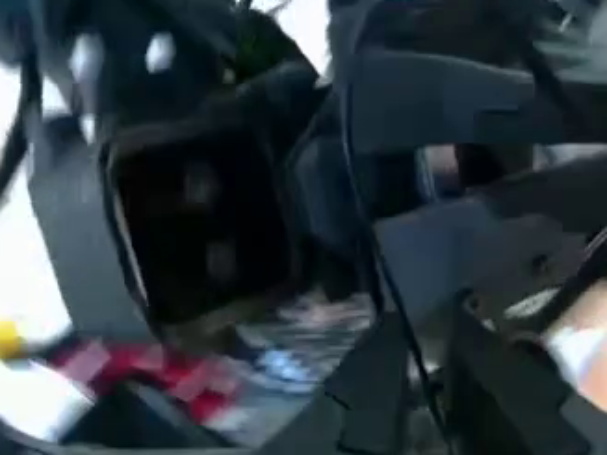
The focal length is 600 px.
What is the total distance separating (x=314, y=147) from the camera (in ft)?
0.447

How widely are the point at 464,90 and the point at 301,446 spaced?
7.9 centimetres

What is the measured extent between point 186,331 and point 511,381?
89mm

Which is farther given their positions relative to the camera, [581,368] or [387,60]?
[581,368]

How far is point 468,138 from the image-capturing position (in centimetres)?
11.2

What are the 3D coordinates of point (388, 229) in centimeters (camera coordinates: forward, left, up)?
(12.5, -1.8, 0.0)

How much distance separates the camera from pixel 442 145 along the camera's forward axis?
0.376ft

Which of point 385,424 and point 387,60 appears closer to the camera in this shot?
point 385,424

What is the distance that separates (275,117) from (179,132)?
0.023 meters

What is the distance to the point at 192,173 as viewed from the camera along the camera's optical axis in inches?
5.85

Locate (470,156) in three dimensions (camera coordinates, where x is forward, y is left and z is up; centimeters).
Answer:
(11.7, -3.3, 1.4)

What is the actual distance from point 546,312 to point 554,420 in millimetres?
489

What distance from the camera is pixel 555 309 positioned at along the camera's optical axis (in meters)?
0.508

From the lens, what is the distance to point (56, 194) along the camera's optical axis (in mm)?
141

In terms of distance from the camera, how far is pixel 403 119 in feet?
0.388

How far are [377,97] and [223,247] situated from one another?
0.057 meters

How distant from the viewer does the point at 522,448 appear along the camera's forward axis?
0.067 m

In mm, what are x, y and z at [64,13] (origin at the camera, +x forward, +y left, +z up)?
(186, 69, 62)

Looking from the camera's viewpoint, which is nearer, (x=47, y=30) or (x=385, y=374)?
(x=385, y=374)

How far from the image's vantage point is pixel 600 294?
47.9cm

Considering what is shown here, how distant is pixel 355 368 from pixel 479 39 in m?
0.079

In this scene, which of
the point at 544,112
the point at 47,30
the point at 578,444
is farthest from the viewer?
the point at 47,30

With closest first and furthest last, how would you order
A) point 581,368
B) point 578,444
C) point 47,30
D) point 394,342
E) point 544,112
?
point 578,444 < point 394,342 < point 544,112 < point 47,30 < point 581,368
